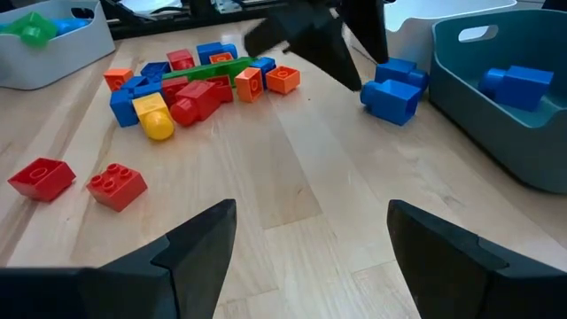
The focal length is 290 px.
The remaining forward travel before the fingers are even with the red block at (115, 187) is 11.7 centimetres.
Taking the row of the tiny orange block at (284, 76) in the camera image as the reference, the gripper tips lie below it.
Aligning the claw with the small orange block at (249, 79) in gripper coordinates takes 5.5 centimetres to the left and 2.8 centimetres up.
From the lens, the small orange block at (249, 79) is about 34.6 centimetres away.
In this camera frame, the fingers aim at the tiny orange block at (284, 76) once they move up.
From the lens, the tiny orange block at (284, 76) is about 36.6 centimetres away.
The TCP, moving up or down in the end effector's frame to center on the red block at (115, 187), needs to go 4.7 centimetres down.
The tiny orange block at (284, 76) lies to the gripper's left.
